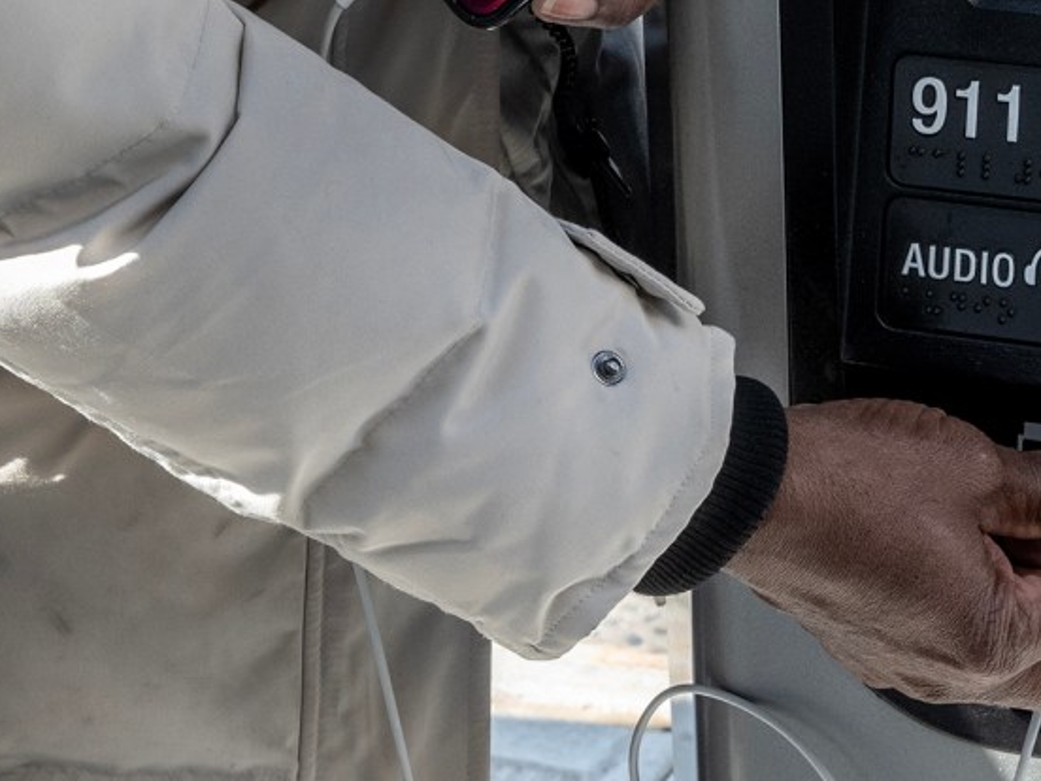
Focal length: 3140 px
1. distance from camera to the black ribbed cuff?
Close to 0.927 m.
